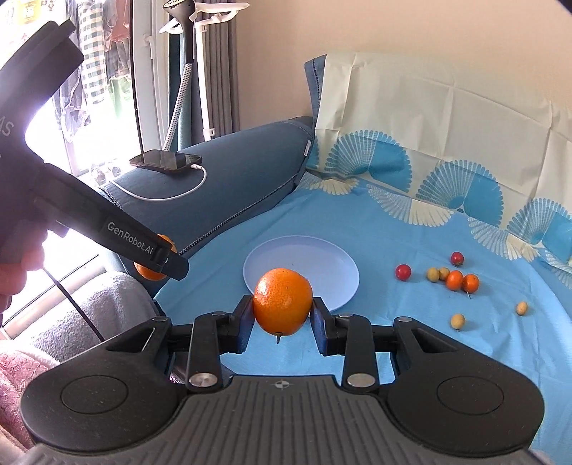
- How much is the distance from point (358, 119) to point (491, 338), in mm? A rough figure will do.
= 640
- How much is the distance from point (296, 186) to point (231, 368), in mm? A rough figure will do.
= 579
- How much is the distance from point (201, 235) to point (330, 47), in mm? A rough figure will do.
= 802
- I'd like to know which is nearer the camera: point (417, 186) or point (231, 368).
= point (231, 368)
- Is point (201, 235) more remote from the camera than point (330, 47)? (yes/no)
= no
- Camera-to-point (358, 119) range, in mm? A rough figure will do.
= 689
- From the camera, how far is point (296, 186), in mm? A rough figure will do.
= 785
